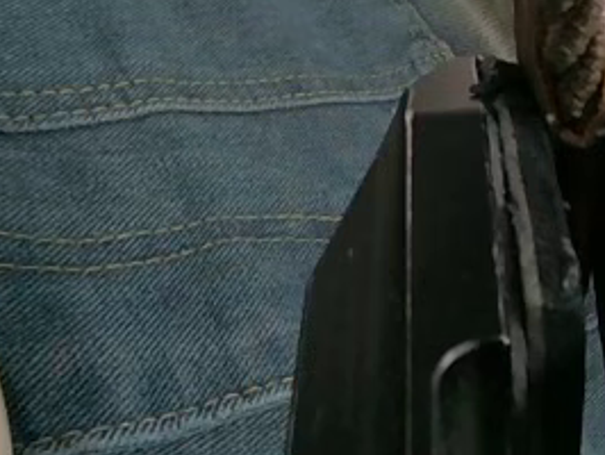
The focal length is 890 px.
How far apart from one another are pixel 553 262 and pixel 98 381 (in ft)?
0.362

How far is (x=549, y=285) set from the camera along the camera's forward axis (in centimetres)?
6.3

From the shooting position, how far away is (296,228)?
8.21 inches

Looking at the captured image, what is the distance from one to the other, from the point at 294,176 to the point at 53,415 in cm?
8.7

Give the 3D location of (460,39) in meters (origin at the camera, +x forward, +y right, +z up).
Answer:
(0.310, 0.056, 0.066)

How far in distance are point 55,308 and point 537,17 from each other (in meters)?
0.117

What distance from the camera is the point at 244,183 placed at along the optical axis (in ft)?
0.685

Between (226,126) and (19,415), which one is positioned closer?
(19,415)

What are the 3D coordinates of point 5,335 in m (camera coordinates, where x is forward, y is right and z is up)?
(0.157, -0.047, -0.017)

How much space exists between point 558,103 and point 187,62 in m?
0.164

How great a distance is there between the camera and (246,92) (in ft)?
0.754

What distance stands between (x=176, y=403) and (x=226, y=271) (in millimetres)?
34

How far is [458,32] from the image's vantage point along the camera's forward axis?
31.2cm

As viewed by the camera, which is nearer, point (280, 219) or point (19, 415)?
point (19, 415)

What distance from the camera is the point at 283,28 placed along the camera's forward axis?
0.259m

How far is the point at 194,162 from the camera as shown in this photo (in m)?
0.205

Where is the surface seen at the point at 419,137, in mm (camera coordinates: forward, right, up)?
(68, 9, 7)

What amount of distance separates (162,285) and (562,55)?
12.1cm

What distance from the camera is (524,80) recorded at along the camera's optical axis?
0.073 meters

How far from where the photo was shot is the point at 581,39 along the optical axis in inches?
2.65
